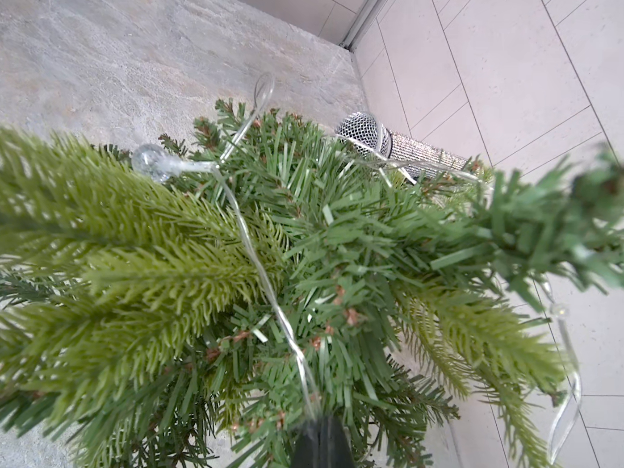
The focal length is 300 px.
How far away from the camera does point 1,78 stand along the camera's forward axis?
0.38m

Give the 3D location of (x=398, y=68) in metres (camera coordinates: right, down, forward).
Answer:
(0.187, -0.332, 0.674)

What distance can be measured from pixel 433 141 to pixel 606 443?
0.50m

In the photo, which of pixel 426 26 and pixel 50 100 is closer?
pixel 50 100

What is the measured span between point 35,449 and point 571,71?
723mm

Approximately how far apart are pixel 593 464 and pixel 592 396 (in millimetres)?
85

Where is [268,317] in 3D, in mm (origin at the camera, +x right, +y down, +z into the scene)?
(-16, 29, 109)

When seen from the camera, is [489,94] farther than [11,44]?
Yes

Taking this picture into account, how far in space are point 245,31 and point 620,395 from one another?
812 mm

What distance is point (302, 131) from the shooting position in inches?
5.39

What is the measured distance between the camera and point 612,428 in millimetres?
347

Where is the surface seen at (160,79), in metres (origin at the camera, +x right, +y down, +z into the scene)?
(-0.235, -0.221, 0.492)

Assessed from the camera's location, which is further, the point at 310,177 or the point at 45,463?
the point at 45,463

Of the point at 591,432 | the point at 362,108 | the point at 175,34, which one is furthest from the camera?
the point at 362,108

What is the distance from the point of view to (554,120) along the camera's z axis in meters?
0.42

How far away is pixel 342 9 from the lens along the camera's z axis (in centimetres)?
75.1

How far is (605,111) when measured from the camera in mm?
371

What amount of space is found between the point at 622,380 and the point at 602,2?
1.421 feet

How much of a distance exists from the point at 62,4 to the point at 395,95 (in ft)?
1.90

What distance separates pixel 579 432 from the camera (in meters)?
0.37

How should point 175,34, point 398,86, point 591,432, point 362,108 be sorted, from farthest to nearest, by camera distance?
point 362,108
point 398,86
point 175,34
point 591,432

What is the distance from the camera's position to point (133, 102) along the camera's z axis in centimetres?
45.3

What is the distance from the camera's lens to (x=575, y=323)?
381mm
